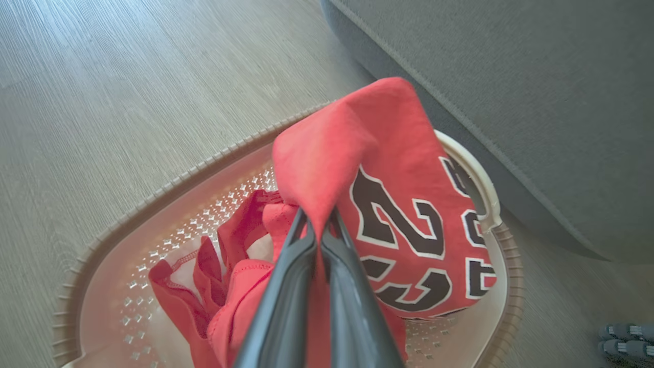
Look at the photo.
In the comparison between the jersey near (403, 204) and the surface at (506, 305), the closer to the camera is the jersey near (403, 204).
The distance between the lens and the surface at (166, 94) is 373mm.
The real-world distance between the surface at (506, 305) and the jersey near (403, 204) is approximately 132mm.
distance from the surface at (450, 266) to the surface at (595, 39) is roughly 206mm
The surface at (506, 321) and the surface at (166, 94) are 483mm apart.
